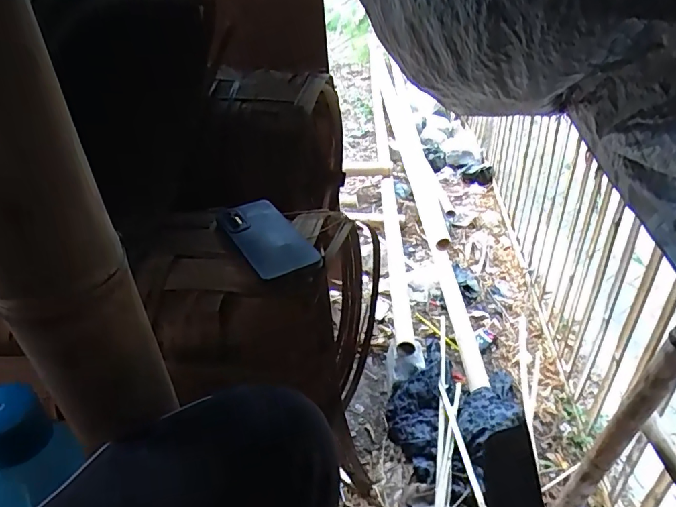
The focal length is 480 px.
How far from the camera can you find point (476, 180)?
8.142ft

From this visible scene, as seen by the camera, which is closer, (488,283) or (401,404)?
(401,404)

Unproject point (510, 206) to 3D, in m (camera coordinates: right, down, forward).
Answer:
(0.786, -0.212, 2.165)

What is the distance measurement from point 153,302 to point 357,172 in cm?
191.4

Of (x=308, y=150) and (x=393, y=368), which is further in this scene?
(x=393, y=368)

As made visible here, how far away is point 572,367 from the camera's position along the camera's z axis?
1.502 meters

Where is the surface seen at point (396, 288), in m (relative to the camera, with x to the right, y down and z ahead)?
(0.221, 0.130, 1.789)

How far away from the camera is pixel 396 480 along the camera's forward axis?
1.227 metres

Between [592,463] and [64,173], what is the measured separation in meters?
1.075

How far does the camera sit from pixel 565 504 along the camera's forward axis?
106.0 cm

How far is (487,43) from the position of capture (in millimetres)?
893

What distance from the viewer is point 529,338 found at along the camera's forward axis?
65.05 inches

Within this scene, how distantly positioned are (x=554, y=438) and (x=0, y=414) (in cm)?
137.3

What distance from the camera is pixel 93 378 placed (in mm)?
334

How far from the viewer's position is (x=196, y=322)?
1.672 ft

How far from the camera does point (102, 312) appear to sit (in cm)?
31.6

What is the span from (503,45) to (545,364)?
42.21 inches

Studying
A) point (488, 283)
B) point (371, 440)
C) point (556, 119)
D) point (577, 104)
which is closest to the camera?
point (577, 104)

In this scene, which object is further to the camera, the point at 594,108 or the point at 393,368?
the point at 393,368

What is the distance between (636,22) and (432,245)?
53.02 inches

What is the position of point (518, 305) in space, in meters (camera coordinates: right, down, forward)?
(0.673, 0.194, 1.777)

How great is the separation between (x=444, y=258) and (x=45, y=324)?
175.2 cm

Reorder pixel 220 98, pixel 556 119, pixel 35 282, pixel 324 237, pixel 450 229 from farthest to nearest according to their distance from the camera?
1. pixel 450 229
2. pixel 556 119
3. pixel 220 98
4. pixel 324 237
5. pixel 35 282
